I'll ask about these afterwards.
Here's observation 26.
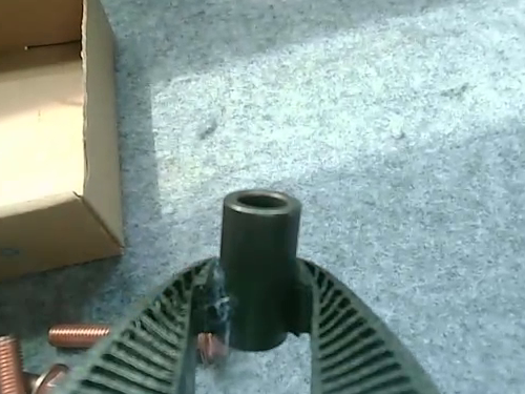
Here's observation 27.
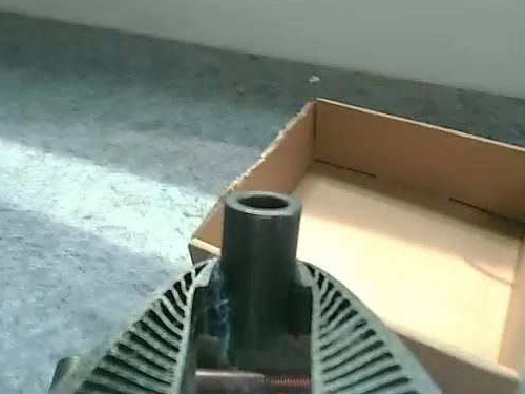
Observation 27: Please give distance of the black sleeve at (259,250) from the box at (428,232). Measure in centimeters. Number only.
21.7
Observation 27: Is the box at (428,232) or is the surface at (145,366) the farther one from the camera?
box at (428,232)
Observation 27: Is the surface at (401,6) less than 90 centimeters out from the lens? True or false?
true
